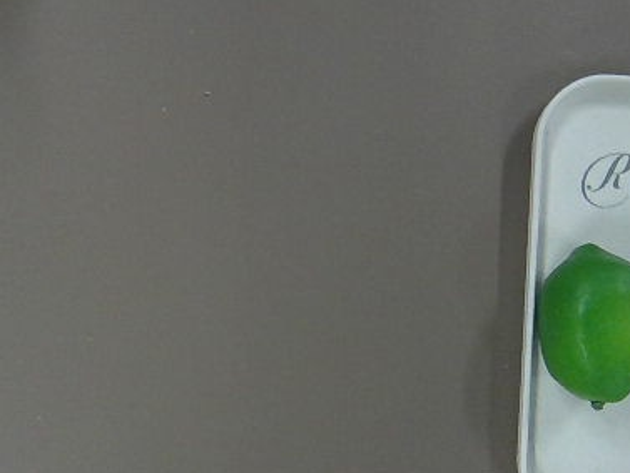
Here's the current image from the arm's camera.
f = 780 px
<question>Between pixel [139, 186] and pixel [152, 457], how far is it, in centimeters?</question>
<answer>12.9 cm</answer>
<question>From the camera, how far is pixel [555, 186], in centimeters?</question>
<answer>39.2 cm</answer>
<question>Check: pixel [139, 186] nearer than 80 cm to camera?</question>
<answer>yes</answer>
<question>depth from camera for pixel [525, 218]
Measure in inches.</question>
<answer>15.4 in</answer>
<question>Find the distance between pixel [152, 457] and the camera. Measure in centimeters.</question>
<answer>36.0 cm</answer>
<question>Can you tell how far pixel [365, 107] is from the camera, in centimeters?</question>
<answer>38.1 cm</answer>
